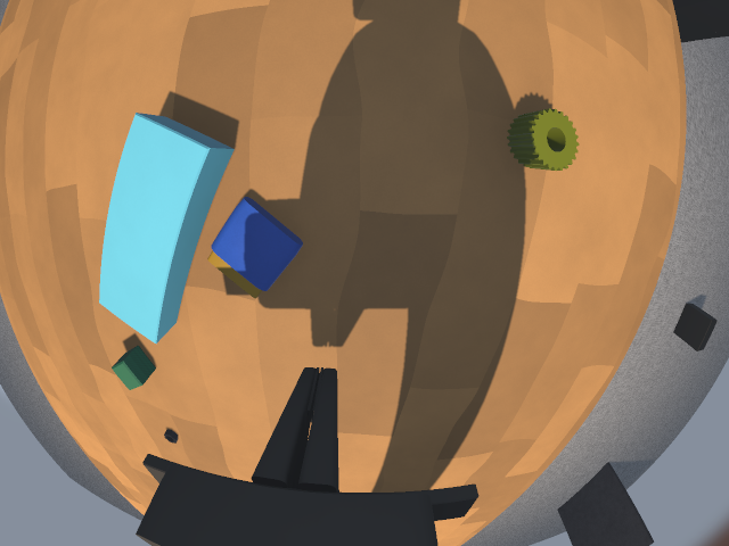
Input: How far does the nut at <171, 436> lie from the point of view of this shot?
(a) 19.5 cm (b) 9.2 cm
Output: a
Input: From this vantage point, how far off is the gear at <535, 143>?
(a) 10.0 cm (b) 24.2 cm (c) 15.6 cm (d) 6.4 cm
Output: a
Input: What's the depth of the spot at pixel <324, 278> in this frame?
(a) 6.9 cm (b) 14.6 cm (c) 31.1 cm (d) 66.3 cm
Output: b
